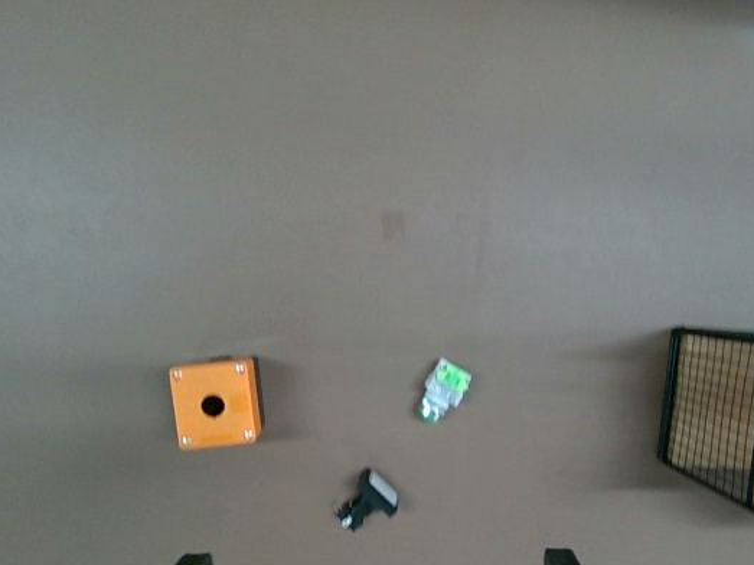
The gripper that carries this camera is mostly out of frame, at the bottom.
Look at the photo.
L/R offset from the jaws to the orange box at [218, 392] (cm): 18 left
the orange box at [218, 392] depth along approach from the fingertips (cm): 36
